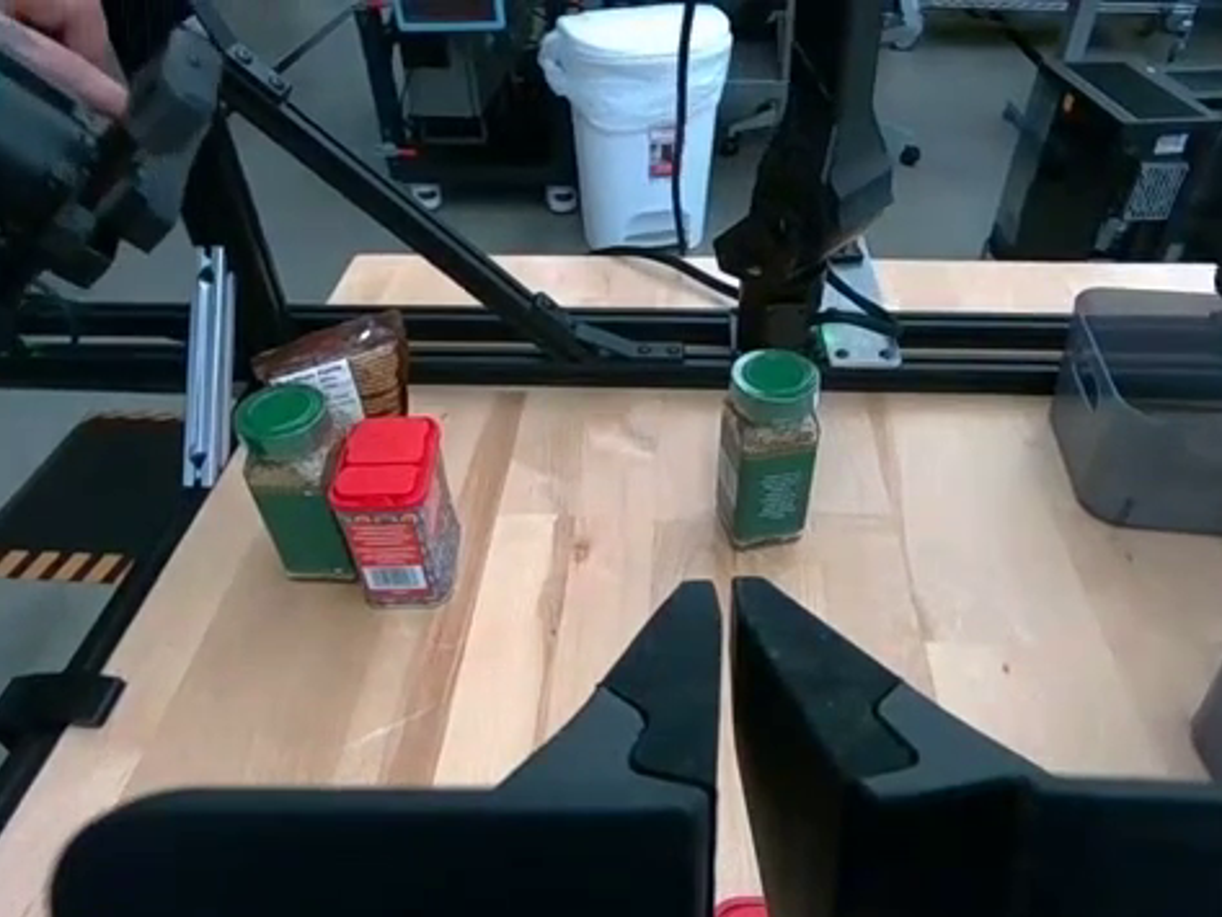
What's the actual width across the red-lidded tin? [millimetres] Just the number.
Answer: 57
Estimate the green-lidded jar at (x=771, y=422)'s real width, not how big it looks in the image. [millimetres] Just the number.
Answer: 48
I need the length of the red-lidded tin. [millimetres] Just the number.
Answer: 99
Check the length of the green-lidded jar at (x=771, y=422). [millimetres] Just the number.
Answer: 110
